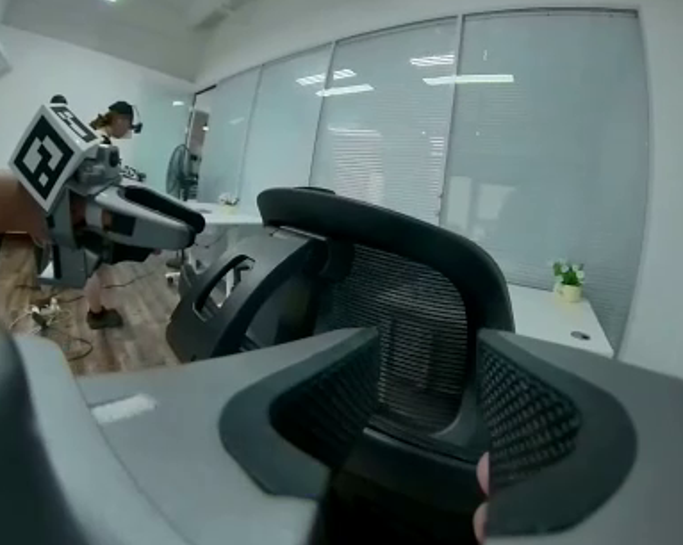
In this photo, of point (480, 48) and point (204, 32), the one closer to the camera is point (480, 48).
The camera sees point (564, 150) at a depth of eighty-seven centimetres.
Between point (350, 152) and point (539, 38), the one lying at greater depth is point (350, 152).
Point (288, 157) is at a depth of two hundred fifteen centimetres.
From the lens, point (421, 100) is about one hundred thirty-one centimetres away.
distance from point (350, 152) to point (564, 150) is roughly one hundred thirty-two centimetres
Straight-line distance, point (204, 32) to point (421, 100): four hundred twenty-eight centimetres.
